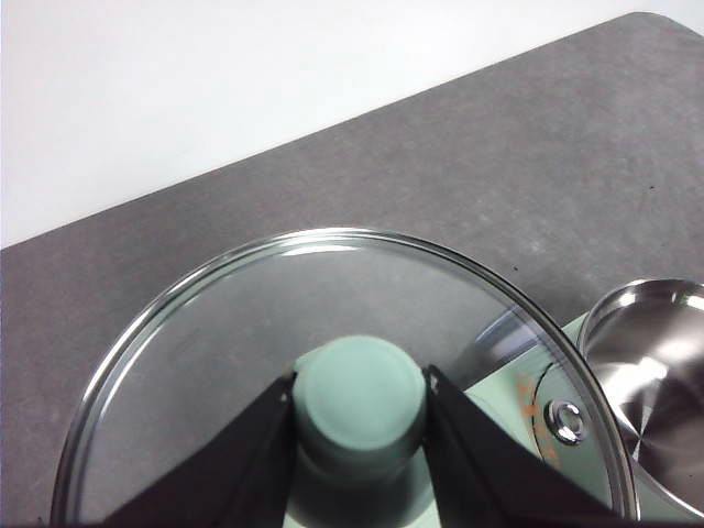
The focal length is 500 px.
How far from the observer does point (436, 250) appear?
0.599 feet

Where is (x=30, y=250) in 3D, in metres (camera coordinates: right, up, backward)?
(-0.330, 0.014, -0.503)

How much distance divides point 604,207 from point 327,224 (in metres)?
0.32

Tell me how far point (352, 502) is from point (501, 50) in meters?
0.75

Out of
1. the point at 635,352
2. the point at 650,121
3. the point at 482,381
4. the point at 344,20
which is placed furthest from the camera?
the point at 650,121

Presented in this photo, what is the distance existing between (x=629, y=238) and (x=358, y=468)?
1.757ft

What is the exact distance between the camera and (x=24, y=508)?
36.4 cm

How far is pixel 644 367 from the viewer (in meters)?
0.36

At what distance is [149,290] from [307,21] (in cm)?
30.9

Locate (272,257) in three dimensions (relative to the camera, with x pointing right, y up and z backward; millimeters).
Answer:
(-30, 2, -172)

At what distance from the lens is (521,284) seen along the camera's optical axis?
0.50m

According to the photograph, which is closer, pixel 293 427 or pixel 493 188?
pixel 293 427

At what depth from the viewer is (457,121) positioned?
2.141ft

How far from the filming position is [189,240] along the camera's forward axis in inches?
20.39

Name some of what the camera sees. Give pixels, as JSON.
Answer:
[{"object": "glass lid", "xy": [220, 352]}]

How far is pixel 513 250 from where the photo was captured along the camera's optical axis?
52.8cm

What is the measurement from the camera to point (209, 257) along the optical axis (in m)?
0.51

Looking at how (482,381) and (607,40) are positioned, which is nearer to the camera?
(482,381)
